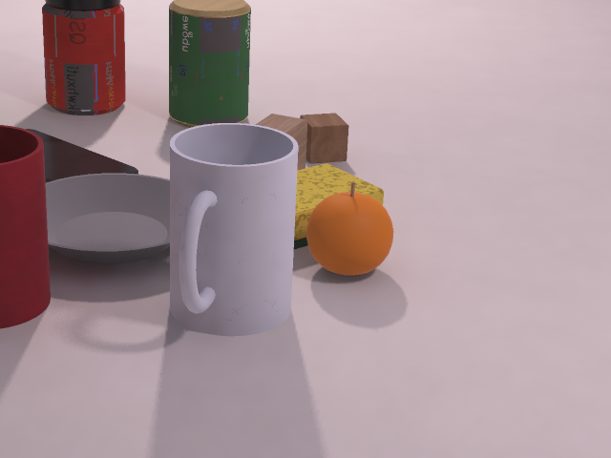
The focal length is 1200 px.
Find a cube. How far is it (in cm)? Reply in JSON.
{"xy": [326, 137], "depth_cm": 102.4}
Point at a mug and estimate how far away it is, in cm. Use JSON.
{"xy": [232, 227], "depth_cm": 71.6}
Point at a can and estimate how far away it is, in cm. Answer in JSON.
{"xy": [209, 61], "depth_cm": 106.9}
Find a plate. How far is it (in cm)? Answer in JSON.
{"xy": [109, 217], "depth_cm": 89.6}
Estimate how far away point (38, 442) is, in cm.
63.2
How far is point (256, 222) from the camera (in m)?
0.718
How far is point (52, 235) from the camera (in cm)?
85.8
